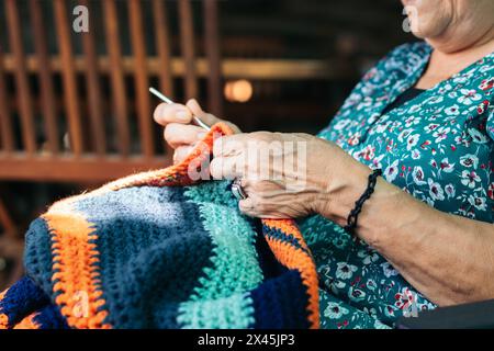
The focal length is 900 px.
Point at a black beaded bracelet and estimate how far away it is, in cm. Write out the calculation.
Pixel: (361, 201)
Opposite edges: (347, 231), (378, 169)
Size in the image = √((378 − 347)² + (231 − 169)²) = 69 px
Physical size ≈ 6.3 cm
Depth = focal length × physical size / size in the image = 900 × 6.3 / 69 = 82.2 cm
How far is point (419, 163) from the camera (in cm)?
86.8
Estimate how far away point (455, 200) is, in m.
0.859
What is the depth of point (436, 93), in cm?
92.7
